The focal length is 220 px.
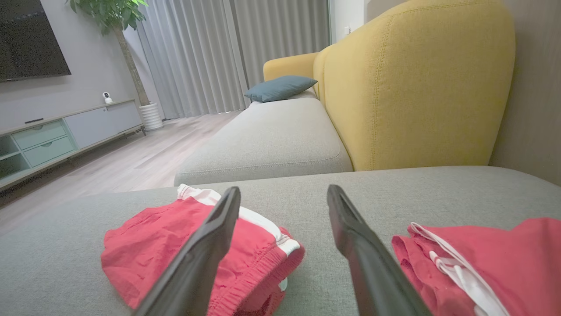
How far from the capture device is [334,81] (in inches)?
37.92

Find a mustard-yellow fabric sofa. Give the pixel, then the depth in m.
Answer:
(416,87), 0.442 m

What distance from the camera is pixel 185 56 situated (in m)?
3.488

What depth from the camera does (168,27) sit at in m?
3.310

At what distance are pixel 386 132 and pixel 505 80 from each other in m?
0.251

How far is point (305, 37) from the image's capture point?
126.89 inches

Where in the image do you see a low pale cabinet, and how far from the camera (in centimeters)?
(87, 127), 215.6 centimeters

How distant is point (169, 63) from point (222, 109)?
1113 mm

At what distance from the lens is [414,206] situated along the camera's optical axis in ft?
0.979

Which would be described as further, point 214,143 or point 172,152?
point 172,152

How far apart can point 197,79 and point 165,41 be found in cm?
73.5

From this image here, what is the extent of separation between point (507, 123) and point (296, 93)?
4.549ft

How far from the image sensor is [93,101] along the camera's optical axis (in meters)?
2.576

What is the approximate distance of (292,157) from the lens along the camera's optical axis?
62.7 centimetres

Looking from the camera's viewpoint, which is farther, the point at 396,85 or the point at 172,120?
the point at 172,120

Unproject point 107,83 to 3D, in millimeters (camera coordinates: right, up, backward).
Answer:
(-2289, 1224, -2778)

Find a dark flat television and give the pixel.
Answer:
(30, 39)

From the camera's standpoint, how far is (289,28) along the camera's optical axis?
125.28 inches

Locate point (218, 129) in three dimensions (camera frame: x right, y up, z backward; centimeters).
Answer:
(-77.9, 57.2, -268.1)

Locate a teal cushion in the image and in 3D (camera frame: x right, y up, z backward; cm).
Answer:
(280,87), at (0.0, 67.6, -165.4)

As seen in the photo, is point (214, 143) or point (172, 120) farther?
point (172, 120)
